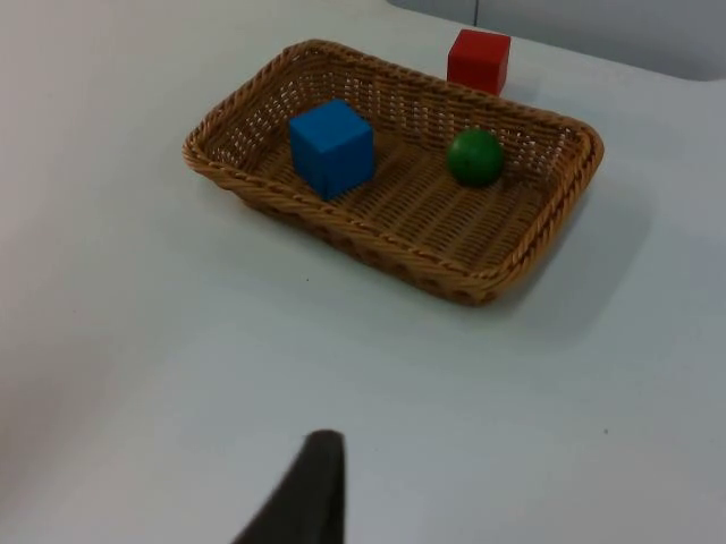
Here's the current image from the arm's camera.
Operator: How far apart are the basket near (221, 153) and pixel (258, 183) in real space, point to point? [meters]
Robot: 0.078
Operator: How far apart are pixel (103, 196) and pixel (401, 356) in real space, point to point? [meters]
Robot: 0.303
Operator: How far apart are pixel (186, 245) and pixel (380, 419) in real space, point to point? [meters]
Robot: 0.223
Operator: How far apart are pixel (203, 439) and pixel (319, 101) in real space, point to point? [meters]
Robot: 0.338
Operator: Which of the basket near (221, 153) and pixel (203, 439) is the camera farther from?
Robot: basket near (221, 153)
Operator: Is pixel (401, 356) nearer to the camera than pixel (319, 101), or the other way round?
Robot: pixel (401, 356)
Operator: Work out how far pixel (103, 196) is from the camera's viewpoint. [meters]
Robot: 0.596
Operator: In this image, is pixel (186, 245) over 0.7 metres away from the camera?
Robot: nope
